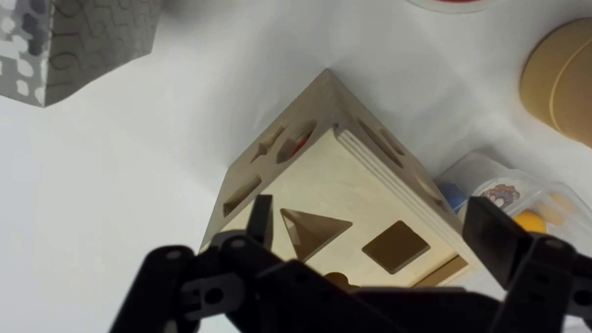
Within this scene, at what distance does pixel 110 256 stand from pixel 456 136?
0.404 m

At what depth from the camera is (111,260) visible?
42.1 centimetres

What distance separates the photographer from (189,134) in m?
0.349

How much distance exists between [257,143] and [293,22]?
0.363ft

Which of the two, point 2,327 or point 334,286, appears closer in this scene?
point 334,286

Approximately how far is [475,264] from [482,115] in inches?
6.47

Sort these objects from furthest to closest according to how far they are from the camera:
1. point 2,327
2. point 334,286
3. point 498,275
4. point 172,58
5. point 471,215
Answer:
point 2,327, point 172,58, point 471,215, point 498,275, point 334,286

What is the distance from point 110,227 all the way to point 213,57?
0.741 ft

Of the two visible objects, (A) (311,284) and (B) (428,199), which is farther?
(B) (428,199)

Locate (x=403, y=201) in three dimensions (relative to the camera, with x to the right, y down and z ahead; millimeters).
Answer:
(70, 23, 232)

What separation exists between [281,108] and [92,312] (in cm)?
36.8

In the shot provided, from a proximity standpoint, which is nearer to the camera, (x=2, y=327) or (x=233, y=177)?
(x=233, y=177)

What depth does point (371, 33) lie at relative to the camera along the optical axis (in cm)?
30.9

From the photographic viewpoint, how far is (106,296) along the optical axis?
0.450 metres

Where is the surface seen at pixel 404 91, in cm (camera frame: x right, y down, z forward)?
(10.1, -7.0, 33.5)

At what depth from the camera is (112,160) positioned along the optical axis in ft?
1.171

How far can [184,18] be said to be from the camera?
0.297 metres

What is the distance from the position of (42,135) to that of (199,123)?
5.74 inches

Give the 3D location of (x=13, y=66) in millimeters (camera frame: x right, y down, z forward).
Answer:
(-113, -40, 145)

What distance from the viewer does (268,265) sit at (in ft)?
0.329

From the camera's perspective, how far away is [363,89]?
33.3 cm

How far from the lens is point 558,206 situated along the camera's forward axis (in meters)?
0.343

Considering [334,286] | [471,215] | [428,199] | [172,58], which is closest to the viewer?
[334,286]
